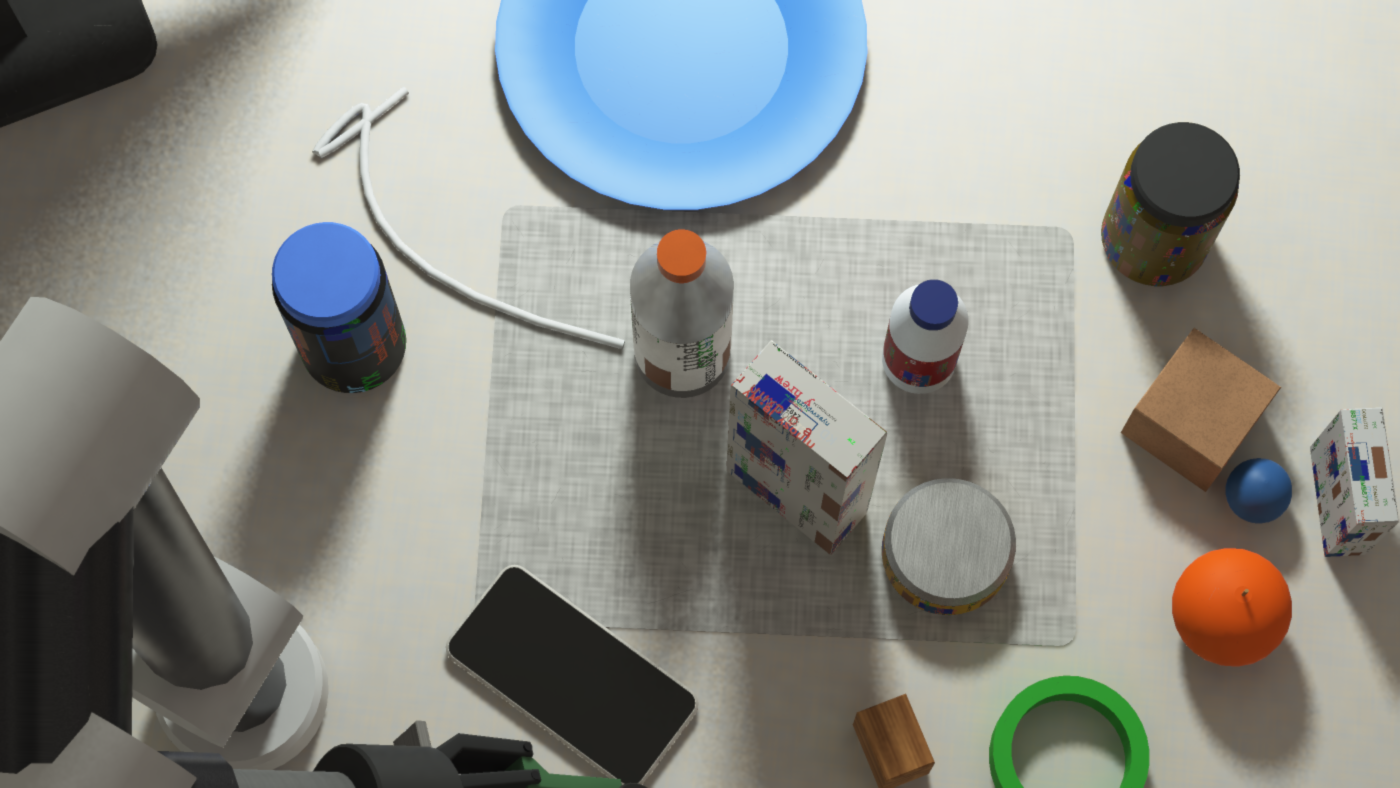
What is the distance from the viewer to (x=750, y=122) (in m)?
1.71

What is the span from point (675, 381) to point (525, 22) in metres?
0.29

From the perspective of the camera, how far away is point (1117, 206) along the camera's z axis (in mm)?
1620

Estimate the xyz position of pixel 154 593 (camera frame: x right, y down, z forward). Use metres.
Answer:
(-0.259, 0.095, 1.168)

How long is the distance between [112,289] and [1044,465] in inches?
25.23

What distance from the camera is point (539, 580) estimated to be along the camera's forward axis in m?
1.60

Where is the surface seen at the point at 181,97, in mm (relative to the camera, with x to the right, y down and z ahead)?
(-362, -207, 1719)

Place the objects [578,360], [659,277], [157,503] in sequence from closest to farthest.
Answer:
1. [157,503]
2. [659,277]
3. [578,360]

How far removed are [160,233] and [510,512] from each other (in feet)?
1.03

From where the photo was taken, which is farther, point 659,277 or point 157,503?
point 659,277

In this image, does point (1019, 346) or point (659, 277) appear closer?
point (659, 277)

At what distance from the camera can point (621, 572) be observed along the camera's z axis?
161.3 cm

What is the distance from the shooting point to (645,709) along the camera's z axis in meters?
1.58

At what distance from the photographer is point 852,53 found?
5.619 ft

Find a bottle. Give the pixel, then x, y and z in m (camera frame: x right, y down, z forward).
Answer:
(682, 315), at (-0.011, -0.048, 1.518)

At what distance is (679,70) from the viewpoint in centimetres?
172.1

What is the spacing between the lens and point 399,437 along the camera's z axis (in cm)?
164.2

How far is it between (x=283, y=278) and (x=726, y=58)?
378 millimetres
